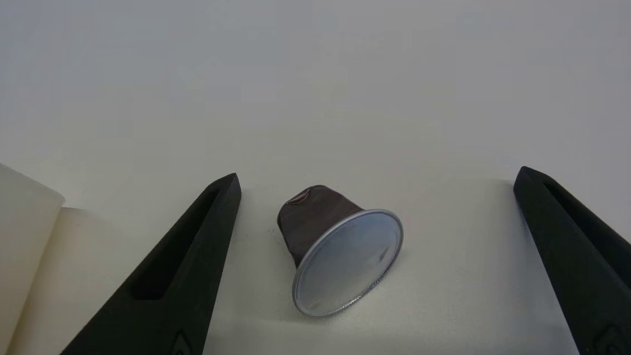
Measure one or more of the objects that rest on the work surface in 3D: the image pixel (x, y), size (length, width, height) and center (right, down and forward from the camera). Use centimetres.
- brown coffee capsule: [340, 250], [3.4, 3.0, 3.3], [0.5, 1.9, 10.2] cm

